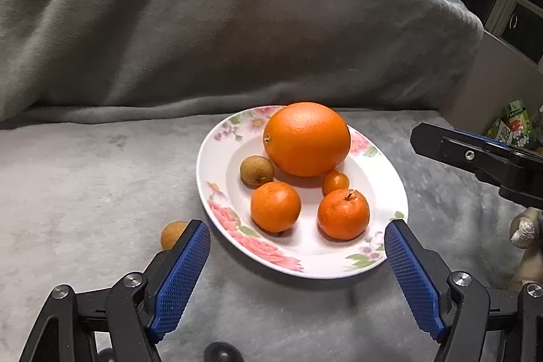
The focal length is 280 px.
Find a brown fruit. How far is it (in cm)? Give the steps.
Location: (256, 170)
Edge pixels: (239, 171), (273, 171)
Size in pixels = 273 - 239 = 34 px
Real size ≈ 2.8 cm
Distance = focal length · real size / size in pixels = 280 · 2.8 / 34 = 23.1 cm
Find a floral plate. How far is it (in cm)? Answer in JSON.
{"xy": [301, 251], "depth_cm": 19.2}
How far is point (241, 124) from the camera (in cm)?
25.2
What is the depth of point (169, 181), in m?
0.212
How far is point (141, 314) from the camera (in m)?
0.062
